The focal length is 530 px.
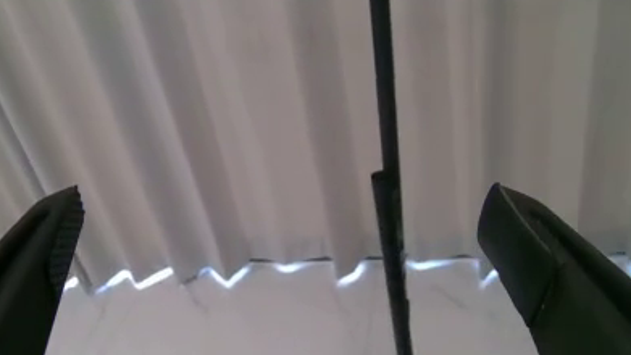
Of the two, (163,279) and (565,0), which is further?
(163,279)

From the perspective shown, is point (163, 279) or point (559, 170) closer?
point (559, 170)

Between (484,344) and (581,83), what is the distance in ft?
2.182

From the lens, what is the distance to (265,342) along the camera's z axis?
1458 millimetres

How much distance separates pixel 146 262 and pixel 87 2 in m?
0.867

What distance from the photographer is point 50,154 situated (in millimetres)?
1535

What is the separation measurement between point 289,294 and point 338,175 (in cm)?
40.7

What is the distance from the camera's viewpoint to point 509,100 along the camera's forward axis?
1375mm

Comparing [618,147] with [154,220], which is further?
[154,220]

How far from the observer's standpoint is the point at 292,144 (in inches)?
58.56

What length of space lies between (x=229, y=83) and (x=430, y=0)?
0.533 m

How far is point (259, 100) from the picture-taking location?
1.435 metres

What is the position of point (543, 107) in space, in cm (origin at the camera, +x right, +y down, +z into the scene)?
(54.2, -16.6, 136.9)

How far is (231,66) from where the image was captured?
4.587 feet

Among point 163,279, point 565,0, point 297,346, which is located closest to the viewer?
point 565,0

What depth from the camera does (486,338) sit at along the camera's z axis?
1.385m

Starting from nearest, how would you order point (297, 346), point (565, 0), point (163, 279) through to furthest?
1. point (565, 0)
2. point (297, 346)
3. point (163, 279)

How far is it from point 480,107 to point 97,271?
1326mm

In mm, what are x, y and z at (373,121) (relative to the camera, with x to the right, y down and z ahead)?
(150, -147, 1461)

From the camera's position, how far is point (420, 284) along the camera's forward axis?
1.586m

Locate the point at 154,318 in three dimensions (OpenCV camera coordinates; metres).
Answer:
(-0.516, 0.453, 1.598)

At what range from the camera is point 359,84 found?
1.418 m

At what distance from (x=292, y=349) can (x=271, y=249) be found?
40.4 centimetres
